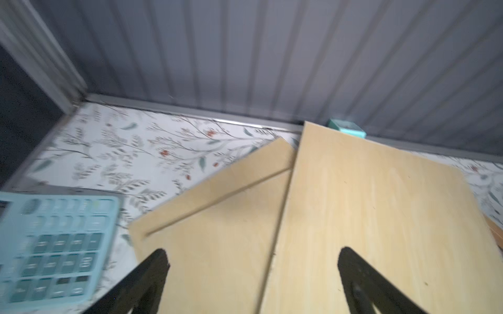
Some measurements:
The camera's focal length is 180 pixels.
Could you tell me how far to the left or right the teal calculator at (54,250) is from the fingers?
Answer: 24.1 centimetres left.
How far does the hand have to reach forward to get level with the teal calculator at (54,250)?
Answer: 8.2 centimetres.
